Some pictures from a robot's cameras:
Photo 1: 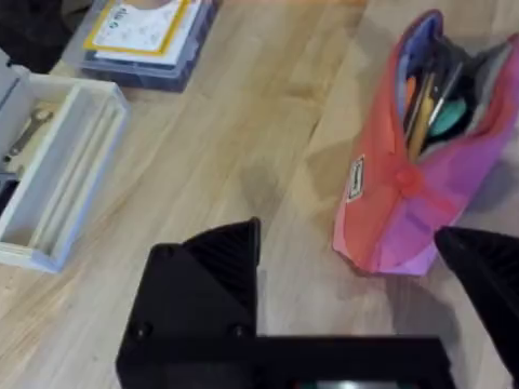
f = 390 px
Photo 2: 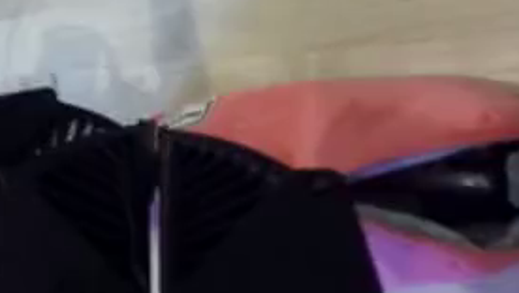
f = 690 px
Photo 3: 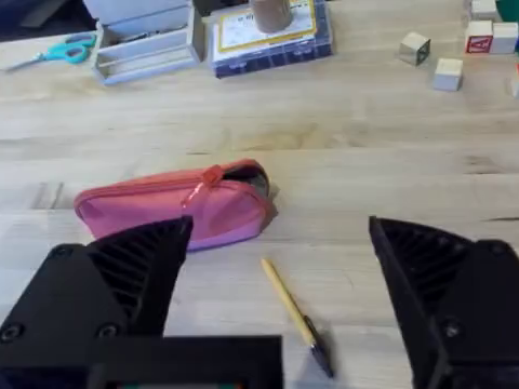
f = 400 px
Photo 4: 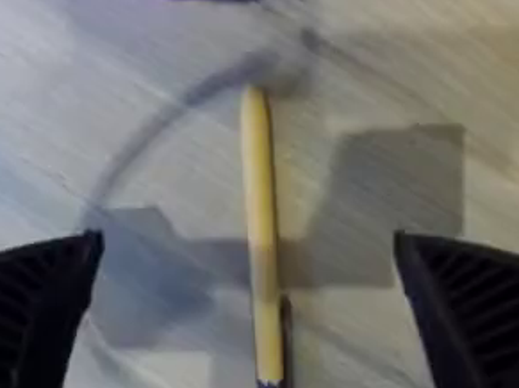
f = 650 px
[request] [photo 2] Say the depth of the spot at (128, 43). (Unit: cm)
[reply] About 43.8 centimeters.
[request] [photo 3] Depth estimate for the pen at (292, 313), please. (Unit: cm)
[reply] About 42.0 centimeters.
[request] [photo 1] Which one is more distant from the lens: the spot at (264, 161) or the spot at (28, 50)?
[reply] The spot at (28, 50).
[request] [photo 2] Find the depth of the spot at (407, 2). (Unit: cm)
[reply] About 34.7 centimeters.
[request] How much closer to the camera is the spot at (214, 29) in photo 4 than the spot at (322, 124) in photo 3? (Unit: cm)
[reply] 31.1 centimeters.
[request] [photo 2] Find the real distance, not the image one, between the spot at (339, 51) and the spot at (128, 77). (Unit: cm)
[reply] About 14.5 centimeters.
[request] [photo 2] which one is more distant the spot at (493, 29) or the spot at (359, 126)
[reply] The spot at (493, 29).
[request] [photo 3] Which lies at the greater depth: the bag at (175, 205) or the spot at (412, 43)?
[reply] The spot at (412, 43).
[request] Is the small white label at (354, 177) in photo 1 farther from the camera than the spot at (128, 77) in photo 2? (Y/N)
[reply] N.
